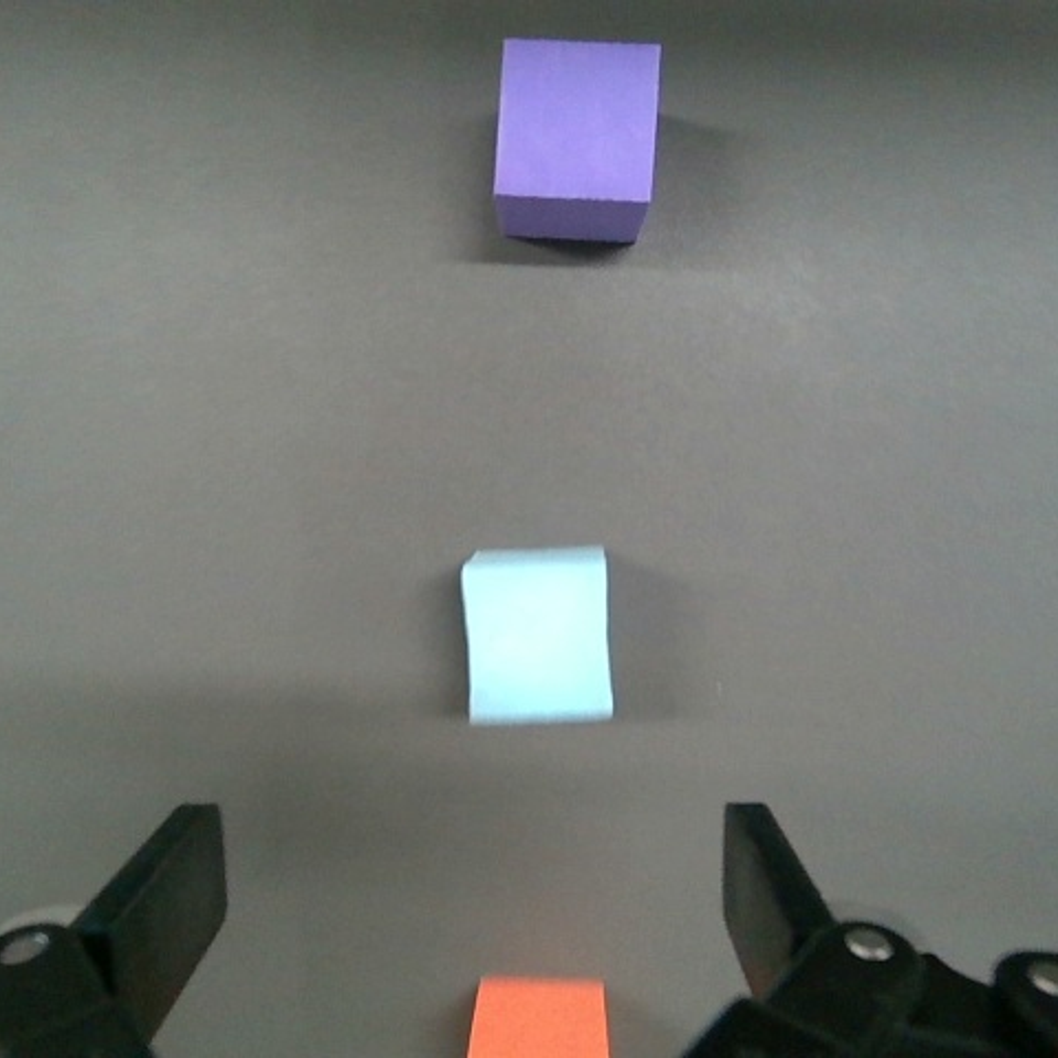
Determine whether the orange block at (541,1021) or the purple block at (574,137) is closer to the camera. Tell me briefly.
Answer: The purple block, it seems.
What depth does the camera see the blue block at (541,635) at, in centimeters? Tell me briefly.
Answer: Close to 34.8 centimetres.
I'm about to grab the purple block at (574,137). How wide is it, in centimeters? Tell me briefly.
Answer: Close to 6.2 centimetres.
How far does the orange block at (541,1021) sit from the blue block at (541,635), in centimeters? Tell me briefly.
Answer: My estimate is 18.3 centimetres.
